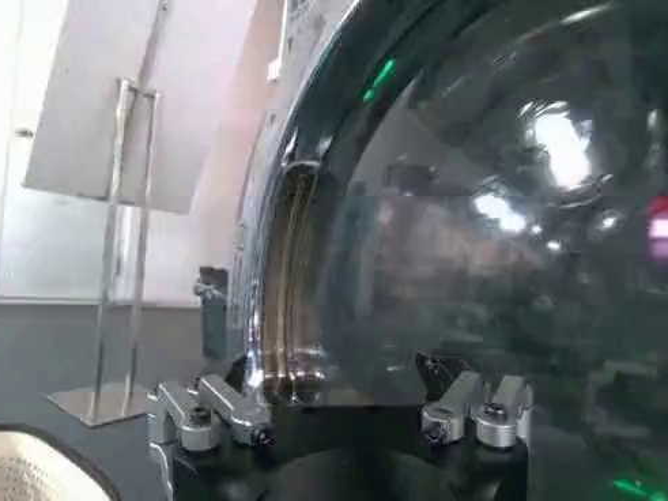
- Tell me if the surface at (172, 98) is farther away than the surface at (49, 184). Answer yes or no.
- yes
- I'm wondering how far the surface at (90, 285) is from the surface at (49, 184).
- about 6.9 feet
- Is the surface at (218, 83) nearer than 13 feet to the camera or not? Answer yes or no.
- yes
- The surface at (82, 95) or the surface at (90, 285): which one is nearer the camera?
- the surface at (82, 95)
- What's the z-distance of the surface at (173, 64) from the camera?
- about 5.1 feet
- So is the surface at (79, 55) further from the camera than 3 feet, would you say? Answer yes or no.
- yes
